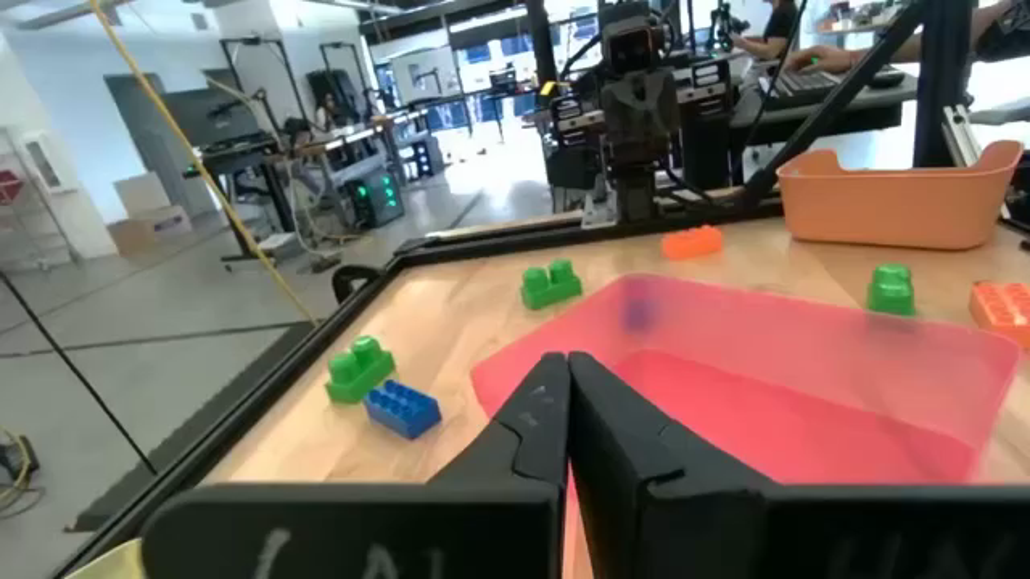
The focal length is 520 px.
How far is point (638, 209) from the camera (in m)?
0.73
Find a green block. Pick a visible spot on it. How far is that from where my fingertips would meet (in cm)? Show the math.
Where the fingertips would meet: pixel (567, 385), depth ≈ 11.0 cm
Green block: pixel (362, 367), depth ≈ 48.2 cm
Ahead = object depth − fingertip depth = 48.2 − 11.0 = 37.2 cm
Right of the fingertips ≈ -15.4 cm
Down from the fingertips ≈ 4.9 cm
Straight-line distance = √(ahead² + right² + down²) = √(37.2² + (-15.4)² + 4.9²) = 40.6 cm
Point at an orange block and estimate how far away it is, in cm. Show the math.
Position in the image: (688, 243)
Opposite edges: (662, 250), (721, 236)
Size in pixels = √((721 − 662)² + (250 − 236)²) = 61 px
True size ≈ 7.3 cm
Distance from the camera = focal length × true size ÷ size in pixels = 520 × 7.3 ÷ 61 = 62.2 cm
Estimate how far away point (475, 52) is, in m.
4.73
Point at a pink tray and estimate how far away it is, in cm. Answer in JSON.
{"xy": [842, 394], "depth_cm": 34.0}
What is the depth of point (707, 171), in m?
1.09
